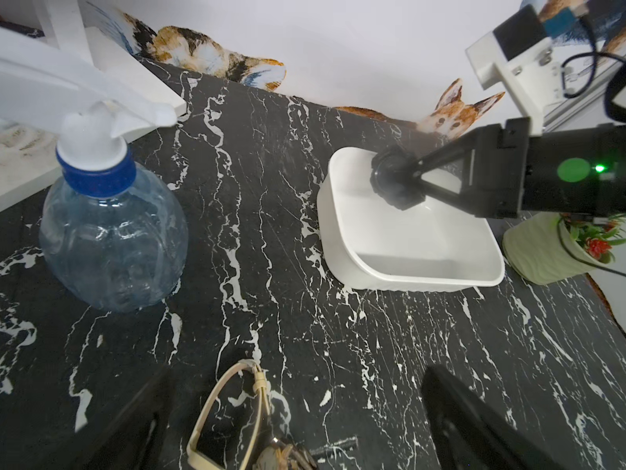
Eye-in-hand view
What depth does the camera see the small green pot @ 534,252 at? Give it in cm.
Answer:
43.1
What is the depth value of the spray bottle @ 111,244? Give it in cm.
Answer:
13.9
What is the depth value of the spot at 151,157? Give it in cm.
Answer:
28.2
Would the spot at 336,46 be more than 100 centimeters from the camera in this shot? Return a boolean.
Answer:
false
